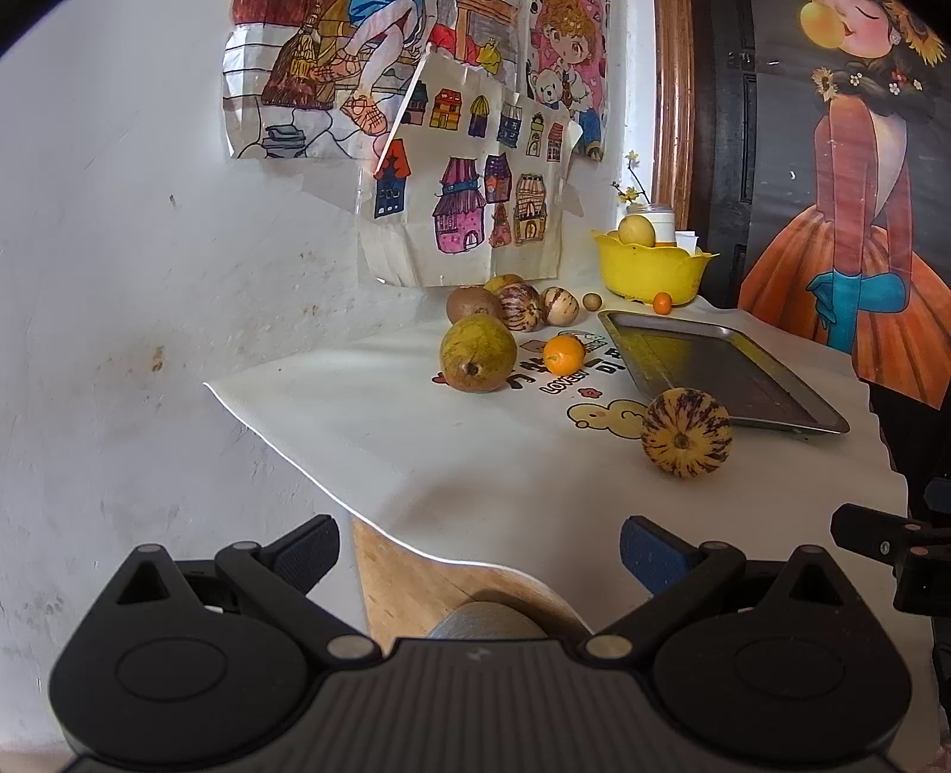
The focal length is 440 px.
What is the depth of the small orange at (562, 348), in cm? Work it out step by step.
Physical span ≈ 3.4 cm
Endpoints: (560, 334), (568, 375)
Span in pixels = √((568 − 560)² + (375 − 334)²) = 42 px
Distance = focal length × physical span ÷ span in pixels = 440 × 3.4 ÷ 42 = 35.6 cm
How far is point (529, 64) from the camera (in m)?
0.456
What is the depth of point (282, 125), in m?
0.278
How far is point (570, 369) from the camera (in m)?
0.350
